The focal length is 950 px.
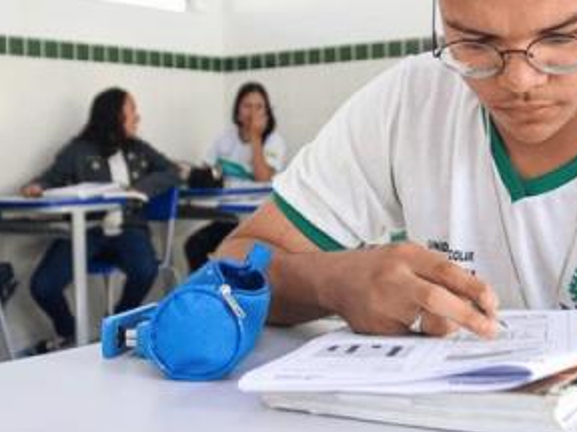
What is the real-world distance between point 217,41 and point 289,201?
5307mm

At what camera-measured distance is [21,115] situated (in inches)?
200

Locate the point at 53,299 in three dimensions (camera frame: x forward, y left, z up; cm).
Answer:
(473, 116, -41)

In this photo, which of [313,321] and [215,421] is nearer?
[215,421]

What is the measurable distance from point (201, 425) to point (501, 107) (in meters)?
0.50

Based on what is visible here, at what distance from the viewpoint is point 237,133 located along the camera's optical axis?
5.98 metres

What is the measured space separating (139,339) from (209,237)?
435cm

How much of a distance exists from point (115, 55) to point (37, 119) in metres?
0.71

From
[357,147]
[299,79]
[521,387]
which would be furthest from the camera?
[299,79]

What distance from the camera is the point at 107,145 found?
513cm

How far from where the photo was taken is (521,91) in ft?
3.18

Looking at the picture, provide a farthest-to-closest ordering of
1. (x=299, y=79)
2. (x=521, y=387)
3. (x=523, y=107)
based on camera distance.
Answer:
(x=299, y=79) → (x=523, y=107) → (x=521, y=387)

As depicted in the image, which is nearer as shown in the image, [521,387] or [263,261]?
[521,387]

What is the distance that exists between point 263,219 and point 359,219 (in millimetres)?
140

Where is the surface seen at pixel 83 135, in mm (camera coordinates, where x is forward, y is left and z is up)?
(5137, 1110, 440)

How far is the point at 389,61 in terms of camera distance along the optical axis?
18.9 ft

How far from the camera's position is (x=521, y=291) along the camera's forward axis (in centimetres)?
117

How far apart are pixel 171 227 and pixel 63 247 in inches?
21.5

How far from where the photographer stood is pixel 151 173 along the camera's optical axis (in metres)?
5.26

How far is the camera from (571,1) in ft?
3.05

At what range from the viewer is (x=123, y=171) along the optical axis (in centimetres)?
517

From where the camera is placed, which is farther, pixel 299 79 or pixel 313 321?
pixel 299 79

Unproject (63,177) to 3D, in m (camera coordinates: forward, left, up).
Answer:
(5.02, 1.19, 0.21)
